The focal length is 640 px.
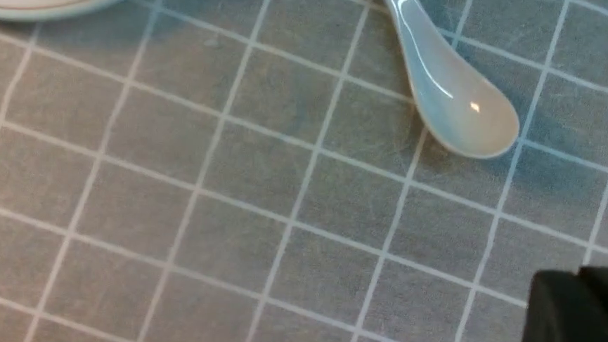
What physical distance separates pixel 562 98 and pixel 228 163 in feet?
0.57

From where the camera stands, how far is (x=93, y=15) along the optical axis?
0.32m

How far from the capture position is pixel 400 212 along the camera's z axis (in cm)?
31.7

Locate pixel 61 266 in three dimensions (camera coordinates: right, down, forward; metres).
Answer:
(-0.114, 0.045, 0.312)

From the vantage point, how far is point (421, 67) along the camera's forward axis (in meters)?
0.31

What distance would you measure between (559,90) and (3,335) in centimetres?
29.7

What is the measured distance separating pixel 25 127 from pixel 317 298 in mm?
162

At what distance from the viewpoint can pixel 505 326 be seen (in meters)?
0.32

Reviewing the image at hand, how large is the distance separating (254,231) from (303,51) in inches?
3.66

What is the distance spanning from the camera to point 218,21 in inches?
12.55

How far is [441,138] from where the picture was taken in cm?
29.6

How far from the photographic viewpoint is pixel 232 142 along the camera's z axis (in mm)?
316

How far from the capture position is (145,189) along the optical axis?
31.5 centimetres

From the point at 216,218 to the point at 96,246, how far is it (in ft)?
0.19

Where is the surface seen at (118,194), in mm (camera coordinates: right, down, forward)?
(-89, 11, 314)

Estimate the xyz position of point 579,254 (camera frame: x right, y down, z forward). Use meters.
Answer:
(0.140, 0.043, 0.319)

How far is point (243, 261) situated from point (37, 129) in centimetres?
11.7

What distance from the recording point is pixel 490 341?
0.32 meters
